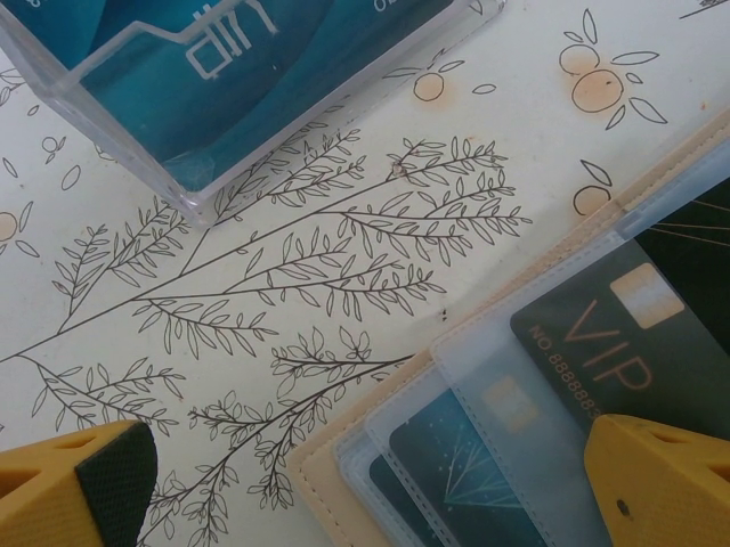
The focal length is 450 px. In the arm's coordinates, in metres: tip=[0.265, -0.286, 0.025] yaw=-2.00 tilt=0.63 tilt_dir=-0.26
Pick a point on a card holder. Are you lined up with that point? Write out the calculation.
Card holder: at (456, 446)
Where the gripper would land if lowered vertically: (376, 430)
Gap right in the picture ~ 0.019 m
Gap up in the picture ~ -0.003 m
Picture right, in the arm's axes = (cos(yaw), sin(yaw)) = (cos(-2.00), sin(-2.00)) = (-0.416, -0.909)
Picture up, in the arm's axes = (-sin(yaw), cos(yaw)) = (0.909, -0.416)
Move = gap right * picture right + gap up * picture up = 0.019 * (-0.416, -0.909) + (-0.003) * (0.909, -0.416) = (-0.011, -0.016) m
Goal = tip + move = (0.265, -0.286) + (-0.011, -0.016) = (0.254, -0.302) m
Distance to move = sqrt((-0.011)**2 + (-0.016)**2) = 0.019 m
Lined up (within 0.02 m)? 0.019 < 0.02, so yes
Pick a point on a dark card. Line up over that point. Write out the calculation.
Dark card: at (593, 343)
Where the gripper would land if lowered vertically: (376, 430)
Gap right in the picture ~ 0.049 m
Gap up in the picture ~ 0.019 m
Picture right, in the arm's axes = (cos(yaw), sin(yaw)) = (cos(-2.00), sin(-2.00)) = (-0.416, -0.909)
Picture up, in the arm's axes = (-sin(yaw), cos(yaw)) = (0.909, -0.416)
Move = gap right * picture right + gap up * picture up = 0.049 * (-0.416, -0.909) + 0.019 * (0.909, -0.416) = (-0.003, -0.052) m
Goal = tip + move = (0.265, -0.286) + (-0.003, -0.052) = (0.262, -0.338) m
Distance to move = sqrt((-0.003)**2 + (-0.052)**2) = 0.052 m
Lined up to begin with (within 0.02 m)? 0.052 >= 0.02, so no
